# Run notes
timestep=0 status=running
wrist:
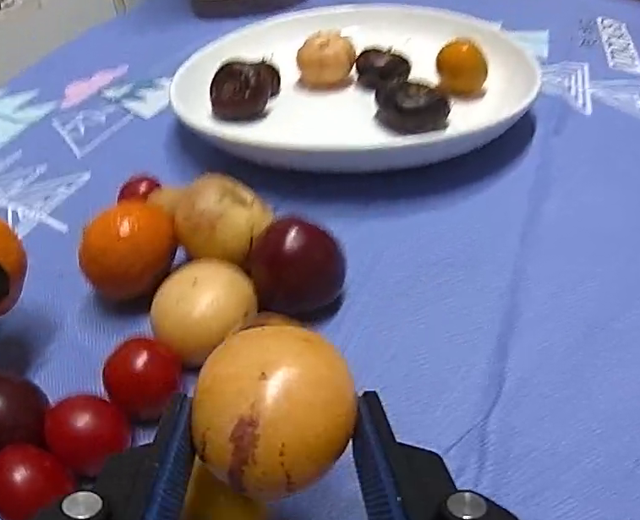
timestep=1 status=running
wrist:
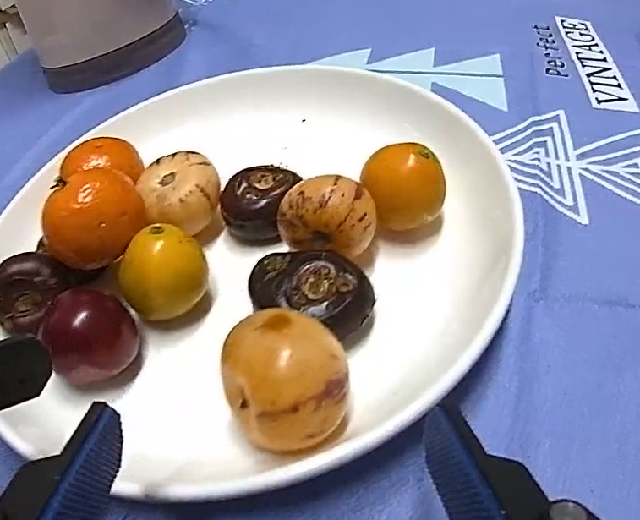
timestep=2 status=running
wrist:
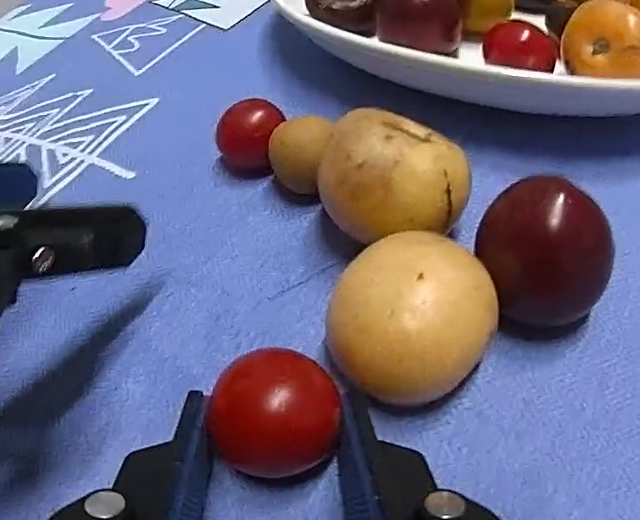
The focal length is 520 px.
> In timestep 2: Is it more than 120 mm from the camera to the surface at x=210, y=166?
yep
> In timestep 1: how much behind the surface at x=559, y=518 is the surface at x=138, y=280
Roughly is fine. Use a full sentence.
The difference in camera distance, the surface at x=138, y=280 minus the surface at x=559, y=518, is 122 mm.
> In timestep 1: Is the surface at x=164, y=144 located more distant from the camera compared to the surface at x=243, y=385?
yep
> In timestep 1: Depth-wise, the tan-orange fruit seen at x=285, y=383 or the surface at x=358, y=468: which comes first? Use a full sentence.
Of the surface at x=358, y=468 and the tan-orange fruit seen at x=285, y=383, the one nearer the lens is the tan-orange fruit seen at x=285, y=383.
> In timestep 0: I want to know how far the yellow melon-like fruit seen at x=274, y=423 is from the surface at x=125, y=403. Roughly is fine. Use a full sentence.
The yellow melon-like fruit seen at x=274, y=423 and the surface at x=125, y=403 are 94 mm apart.
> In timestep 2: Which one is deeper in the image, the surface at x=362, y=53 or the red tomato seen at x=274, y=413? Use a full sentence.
Looking at the red tomato seen at x=274, y=413 and the surface at x=362, y=53, the one further back is the surface at x=362, y=53.
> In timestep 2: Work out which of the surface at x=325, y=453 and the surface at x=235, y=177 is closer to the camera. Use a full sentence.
In the comparison between the surface at x=325, y=453 and the surface at x=235, y=177, the closer to the camera is the surface at x=325, y=453.
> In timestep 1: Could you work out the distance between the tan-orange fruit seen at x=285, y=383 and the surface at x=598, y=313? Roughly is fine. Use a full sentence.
distance from the tan-orange fruit seen at x=285, y=383 to the surface at x=598, y=313 is roughly 141 mm
